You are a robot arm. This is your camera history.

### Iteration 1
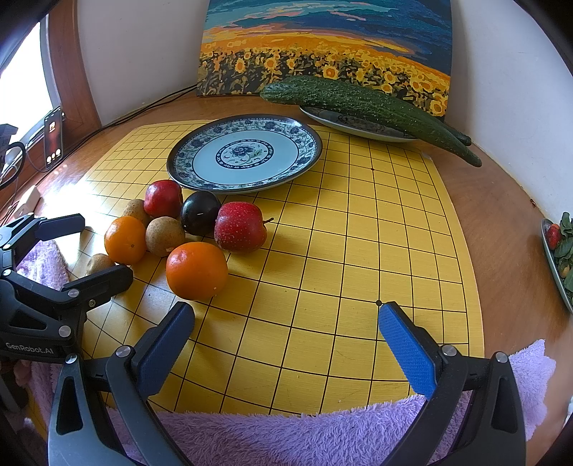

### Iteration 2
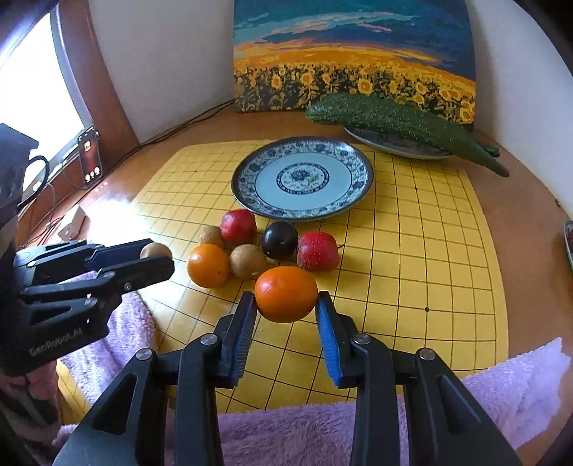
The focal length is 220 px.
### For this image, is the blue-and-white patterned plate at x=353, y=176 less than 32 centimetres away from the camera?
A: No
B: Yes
B

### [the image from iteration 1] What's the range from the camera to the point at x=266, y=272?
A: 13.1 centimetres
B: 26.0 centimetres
A

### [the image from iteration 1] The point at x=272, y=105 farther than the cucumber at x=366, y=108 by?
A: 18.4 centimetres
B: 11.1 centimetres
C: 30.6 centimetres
B

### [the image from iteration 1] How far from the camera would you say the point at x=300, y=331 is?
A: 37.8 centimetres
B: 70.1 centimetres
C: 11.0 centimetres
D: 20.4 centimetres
C

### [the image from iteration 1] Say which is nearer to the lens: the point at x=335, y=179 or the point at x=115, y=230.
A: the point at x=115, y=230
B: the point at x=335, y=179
A

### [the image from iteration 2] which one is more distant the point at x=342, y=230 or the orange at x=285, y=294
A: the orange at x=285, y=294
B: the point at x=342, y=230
B

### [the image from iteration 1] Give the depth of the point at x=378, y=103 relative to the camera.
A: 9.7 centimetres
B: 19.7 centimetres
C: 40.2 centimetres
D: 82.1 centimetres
B

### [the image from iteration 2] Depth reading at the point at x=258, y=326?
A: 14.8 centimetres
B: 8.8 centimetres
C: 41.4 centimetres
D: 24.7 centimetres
A

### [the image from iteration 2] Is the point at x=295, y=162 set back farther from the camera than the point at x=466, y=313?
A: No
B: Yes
B

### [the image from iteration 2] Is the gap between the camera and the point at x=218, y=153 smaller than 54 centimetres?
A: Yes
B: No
A

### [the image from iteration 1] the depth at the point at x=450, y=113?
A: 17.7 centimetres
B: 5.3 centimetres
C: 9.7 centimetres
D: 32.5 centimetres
D

